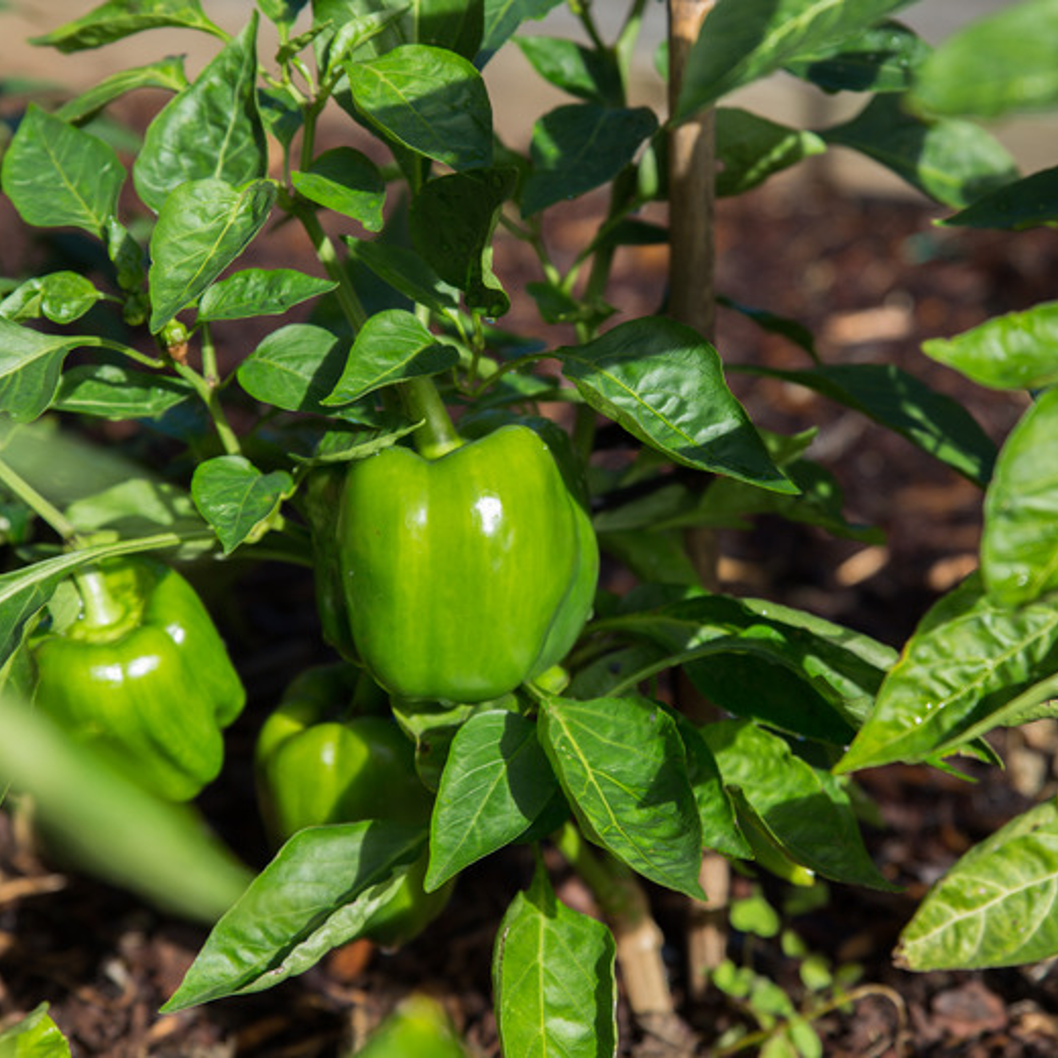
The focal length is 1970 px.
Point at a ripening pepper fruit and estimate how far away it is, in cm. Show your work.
Pixel: (462, 566)
Edge pixels: (379, 682), (550, 450)
Apparent size = √((550 - 379)² + (682 - 450)²) = 288 px
True size ≈ 8.8 cm
Distance = focal length · true size / apparent size = 1970 · 8.8 / 288 = 60.2 cm
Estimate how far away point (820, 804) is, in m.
0.610
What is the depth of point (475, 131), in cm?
54.9
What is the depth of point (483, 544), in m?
0.597
